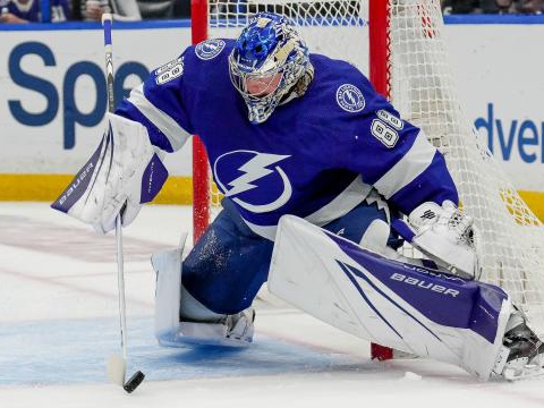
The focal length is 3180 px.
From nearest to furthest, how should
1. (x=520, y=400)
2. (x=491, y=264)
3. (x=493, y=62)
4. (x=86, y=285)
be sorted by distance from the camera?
(x=520, y=400) → (x=491, y=264) → (x=86, y=285) → (x=493, y=62)

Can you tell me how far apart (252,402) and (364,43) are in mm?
3295

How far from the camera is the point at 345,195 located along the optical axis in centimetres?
804

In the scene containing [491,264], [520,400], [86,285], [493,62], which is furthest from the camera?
[493,62]

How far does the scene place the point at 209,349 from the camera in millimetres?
8791

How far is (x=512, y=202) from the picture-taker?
9470 millimetres

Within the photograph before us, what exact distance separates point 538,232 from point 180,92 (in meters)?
1.55

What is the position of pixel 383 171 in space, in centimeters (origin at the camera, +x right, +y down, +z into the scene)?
(27, -8, 773)

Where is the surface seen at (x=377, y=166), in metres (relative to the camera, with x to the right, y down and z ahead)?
(0.26, -0.09, 7.69)

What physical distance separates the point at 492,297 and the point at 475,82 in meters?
7.21

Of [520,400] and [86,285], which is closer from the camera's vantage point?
[520,400]

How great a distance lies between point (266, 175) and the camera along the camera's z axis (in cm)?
791

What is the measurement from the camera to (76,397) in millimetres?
7431

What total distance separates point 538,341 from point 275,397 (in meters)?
0.78

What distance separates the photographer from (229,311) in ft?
28.6

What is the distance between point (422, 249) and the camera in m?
7.60

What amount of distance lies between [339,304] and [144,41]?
8.55 meters

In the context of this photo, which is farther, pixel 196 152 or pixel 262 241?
pixel 196 152

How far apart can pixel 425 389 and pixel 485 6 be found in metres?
7.93

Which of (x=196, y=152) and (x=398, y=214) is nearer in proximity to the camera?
(x=398, y=214)

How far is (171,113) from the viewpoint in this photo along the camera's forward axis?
8237 millimetres

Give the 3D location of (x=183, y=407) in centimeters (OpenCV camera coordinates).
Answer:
(-20, 46, 724)

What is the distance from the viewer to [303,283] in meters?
7.75
